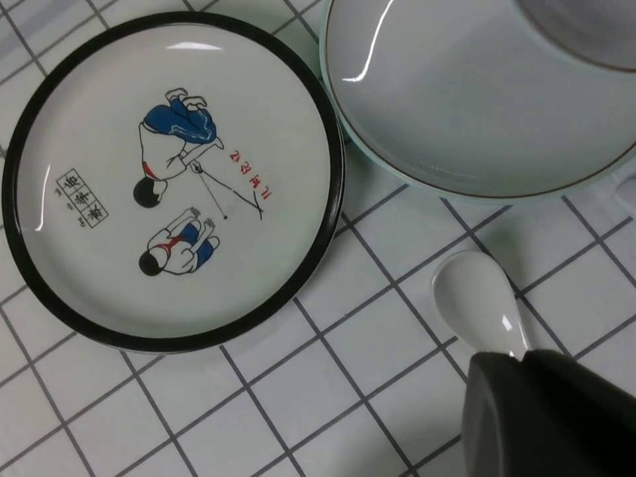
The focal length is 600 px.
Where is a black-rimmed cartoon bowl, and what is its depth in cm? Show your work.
Location: (175, 169)
Edge pixels: (3, 182), (343, 182)
Size in pixels = 343 - 3 = 340 px
Real size ≈ 18.6 cm
Depth = focal length * real size / size in pixels = 600 * 18.6 / 340 = 32.8 cm
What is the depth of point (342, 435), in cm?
30.3
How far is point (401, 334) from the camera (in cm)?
30.7
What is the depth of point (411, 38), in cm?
32.3
